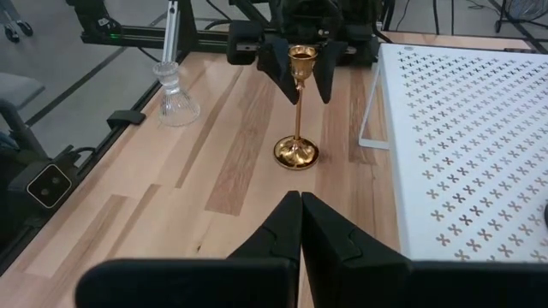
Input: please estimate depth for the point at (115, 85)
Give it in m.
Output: 2.091 meters
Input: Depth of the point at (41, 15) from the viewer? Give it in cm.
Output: 302.8 centimeters
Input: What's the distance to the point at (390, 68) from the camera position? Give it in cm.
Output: 28.3 centimeters
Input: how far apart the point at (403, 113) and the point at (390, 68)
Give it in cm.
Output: 7.3 centimeters
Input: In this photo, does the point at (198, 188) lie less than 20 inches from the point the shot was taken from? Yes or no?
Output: yes
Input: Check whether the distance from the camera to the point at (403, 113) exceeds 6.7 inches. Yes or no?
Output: yes
